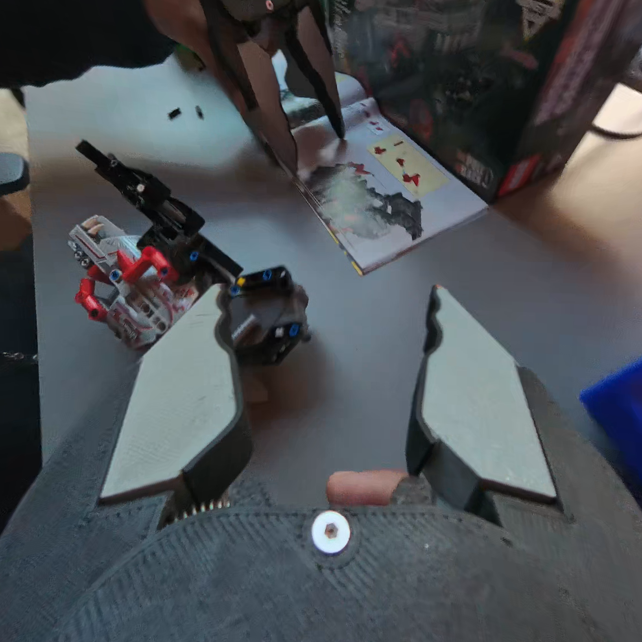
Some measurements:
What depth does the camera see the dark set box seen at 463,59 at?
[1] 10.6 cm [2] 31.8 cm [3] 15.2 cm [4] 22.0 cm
4
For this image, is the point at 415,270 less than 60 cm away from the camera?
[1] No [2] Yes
2
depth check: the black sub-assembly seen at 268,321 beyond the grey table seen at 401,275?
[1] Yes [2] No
2
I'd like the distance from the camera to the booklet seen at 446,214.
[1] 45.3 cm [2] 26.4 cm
2
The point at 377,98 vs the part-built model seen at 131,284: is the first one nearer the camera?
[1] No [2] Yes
1
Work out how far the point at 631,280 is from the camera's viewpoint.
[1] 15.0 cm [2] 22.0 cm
2
